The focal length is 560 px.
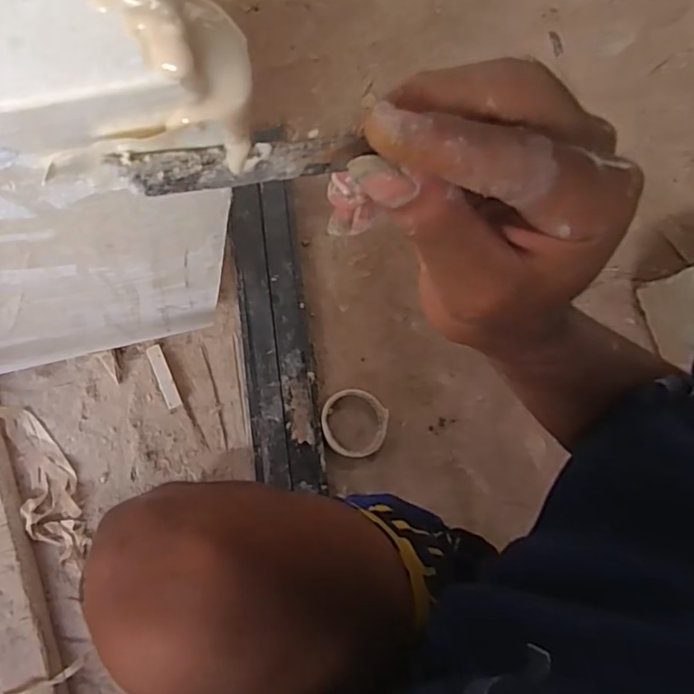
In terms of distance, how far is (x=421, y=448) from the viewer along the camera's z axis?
786mm

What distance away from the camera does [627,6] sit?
967 mm

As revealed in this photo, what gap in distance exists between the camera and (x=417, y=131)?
0.12m

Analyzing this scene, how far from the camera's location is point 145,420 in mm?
706

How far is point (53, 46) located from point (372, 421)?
0.71m

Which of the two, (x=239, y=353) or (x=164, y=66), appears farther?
(x=239, y=353)

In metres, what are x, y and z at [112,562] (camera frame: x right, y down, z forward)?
(-0.130, 0.118, 0.293)

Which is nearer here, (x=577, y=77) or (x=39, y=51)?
(x=39, y=51)

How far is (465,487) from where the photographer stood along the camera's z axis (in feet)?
2.57

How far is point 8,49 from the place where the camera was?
78mm

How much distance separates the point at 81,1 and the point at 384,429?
705 mm

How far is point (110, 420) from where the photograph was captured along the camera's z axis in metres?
0.70

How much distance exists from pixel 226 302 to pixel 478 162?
67.0 centimetres

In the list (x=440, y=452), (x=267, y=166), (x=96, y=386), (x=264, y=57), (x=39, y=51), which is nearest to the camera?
(x=39, y=51)

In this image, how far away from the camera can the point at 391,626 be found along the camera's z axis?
0.42 m

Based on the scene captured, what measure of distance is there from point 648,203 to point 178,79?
0.90 metres

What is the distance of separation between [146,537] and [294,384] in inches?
17.99

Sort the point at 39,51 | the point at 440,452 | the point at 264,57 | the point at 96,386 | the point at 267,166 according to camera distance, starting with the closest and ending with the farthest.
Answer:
the point at 39,51
the point at 267,166
the point at 96,386
the point at 440,452
the point at 264,57

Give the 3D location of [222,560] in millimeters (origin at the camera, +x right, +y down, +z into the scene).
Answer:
(-70, 114, 299)

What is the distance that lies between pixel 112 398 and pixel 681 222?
81.5cm

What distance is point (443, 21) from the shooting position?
922mm

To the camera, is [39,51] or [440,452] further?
[440,452]

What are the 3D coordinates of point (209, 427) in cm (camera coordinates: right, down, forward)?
(-18.9, 10.6, 72.7)
